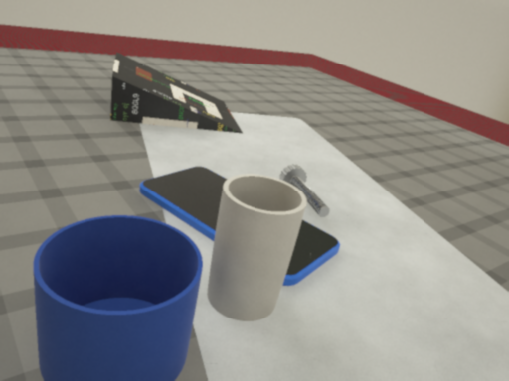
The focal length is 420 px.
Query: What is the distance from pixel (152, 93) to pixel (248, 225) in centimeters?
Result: roughly 30.0 cm
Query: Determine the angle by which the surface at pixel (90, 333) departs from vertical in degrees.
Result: roughly 0 degrees
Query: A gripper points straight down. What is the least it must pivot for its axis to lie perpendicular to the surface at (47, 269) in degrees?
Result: roughly 90 degrees
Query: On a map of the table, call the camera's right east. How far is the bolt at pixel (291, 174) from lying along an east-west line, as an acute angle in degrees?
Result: roughly 70 degrees
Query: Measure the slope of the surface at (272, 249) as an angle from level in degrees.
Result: roughly 89 degrees
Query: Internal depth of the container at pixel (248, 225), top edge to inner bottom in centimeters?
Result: roughly 6.1 cm
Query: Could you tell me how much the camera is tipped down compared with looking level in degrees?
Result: roughly 26 degrees
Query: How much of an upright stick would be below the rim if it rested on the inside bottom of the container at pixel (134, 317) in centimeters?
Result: roughly 4.9 cm
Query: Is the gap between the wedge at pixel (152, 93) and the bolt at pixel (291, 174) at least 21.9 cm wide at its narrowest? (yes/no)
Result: no
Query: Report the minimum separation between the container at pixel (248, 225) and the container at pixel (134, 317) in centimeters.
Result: roughly 2.0 cm
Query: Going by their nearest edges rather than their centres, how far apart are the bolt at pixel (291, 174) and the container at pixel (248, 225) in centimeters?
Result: roughly 9.1 cm
